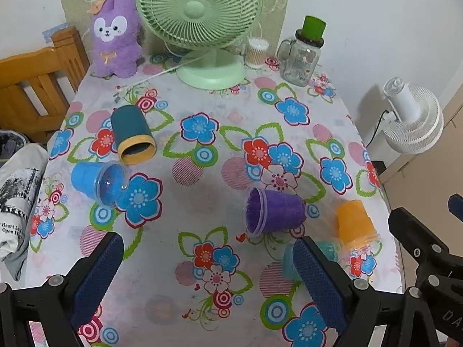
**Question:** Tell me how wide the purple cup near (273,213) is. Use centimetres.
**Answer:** 5.9

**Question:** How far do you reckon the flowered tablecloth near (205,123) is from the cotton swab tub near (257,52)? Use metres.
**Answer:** 0.255

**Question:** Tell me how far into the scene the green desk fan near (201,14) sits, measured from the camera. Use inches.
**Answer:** 11.6

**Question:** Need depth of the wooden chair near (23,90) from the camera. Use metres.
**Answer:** 0.571

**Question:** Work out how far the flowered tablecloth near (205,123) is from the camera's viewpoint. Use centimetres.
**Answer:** 44.2

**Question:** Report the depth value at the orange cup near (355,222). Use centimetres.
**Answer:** 28.9

